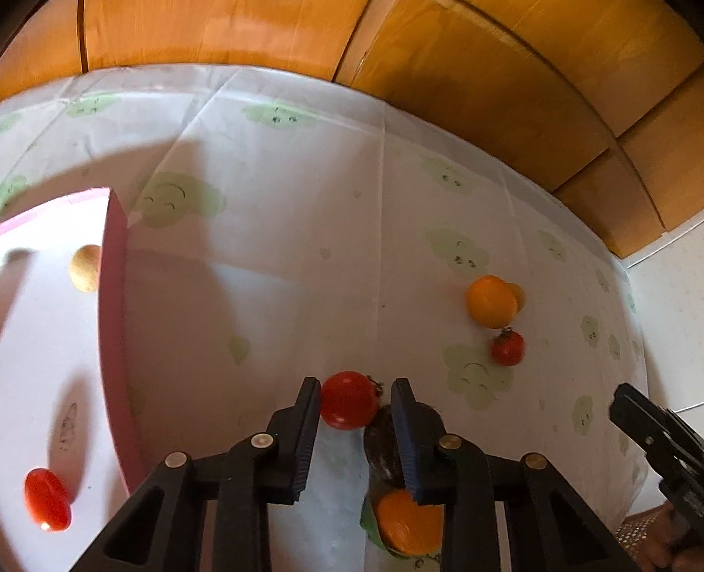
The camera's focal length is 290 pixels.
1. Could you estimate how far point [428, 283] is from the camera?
around 19.1 cm
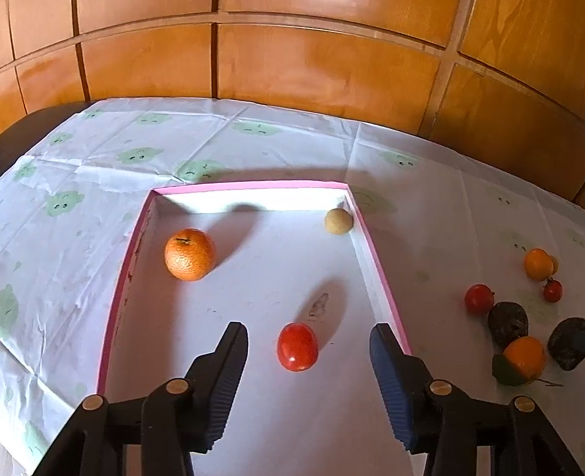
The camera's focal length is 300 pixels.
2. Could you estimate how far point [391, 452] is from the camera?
around 14.0 cm
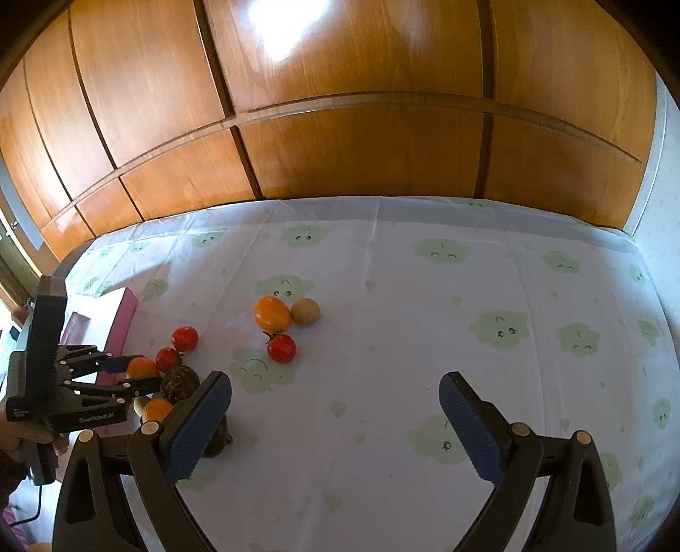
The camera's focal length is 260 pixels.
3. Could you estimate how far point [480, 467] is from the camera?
around 6.3 cm
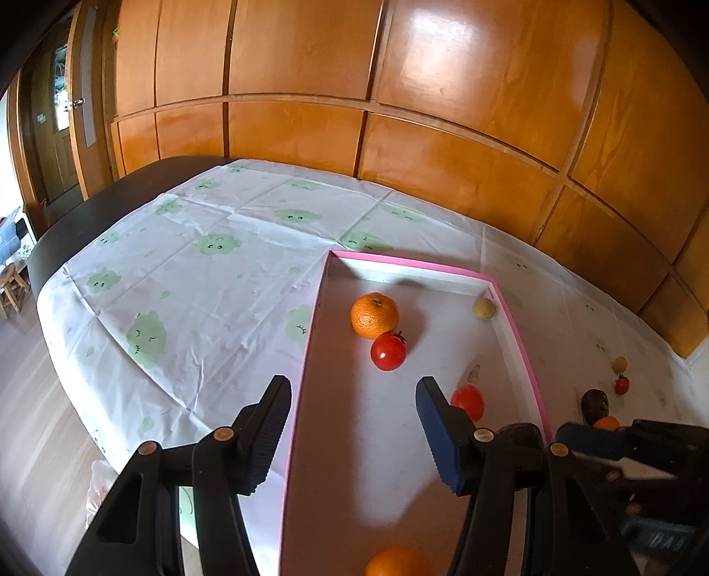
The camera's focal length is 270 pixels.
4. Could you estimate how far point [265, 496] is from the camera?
around 13.5 cm
